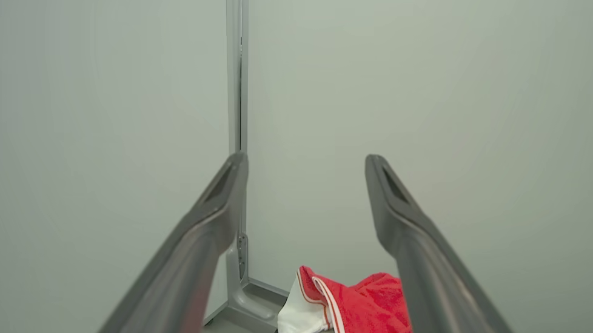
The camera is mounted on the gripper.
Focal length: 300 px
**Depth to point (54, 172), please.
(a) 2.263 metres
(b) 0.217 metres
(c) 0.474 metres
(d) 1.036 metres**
c

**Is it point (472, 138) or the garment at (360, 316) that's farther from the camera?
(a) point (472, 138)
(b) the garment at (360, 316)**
a

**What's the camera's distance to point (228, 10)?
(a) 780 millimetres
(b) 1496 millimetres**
a

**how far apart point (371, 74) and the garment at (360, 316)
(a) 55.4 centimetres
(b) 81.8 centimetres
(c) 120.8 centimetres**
a

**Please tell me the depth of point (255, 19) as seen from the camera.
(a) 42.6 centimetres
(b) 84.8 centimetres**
b

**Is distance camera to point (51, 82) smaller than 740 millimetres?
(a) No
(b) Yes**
b

